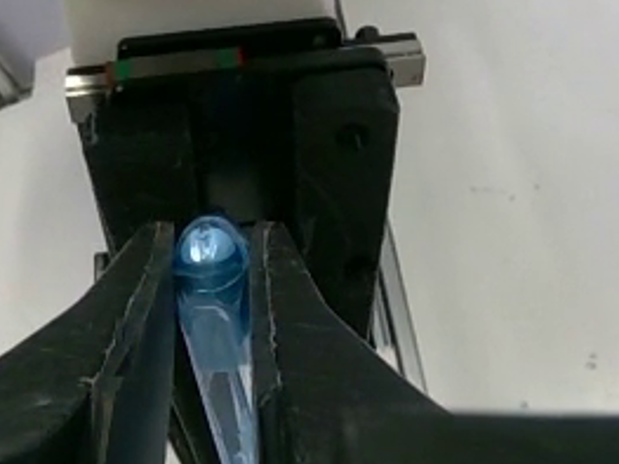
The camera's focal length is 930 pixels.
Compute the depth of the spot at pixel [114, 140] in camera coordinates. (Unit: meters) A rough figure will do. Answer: Roughly 0.19 meters from the viewpoint.
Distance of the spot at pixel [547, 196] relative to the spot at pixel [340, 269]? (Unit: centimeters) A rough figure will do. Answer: It's about 36 centimeters.
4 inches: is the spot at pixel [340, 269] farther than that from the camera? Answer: Yes.
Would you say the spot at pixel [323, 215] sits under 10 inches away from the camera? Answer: Yes.
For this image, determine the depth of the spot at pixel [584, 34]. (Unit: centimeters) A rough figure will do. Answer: Approximately 61 centimeters.
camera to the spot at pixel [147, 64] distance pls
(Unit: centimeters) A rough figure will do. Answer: Roughly 19 centimeters.
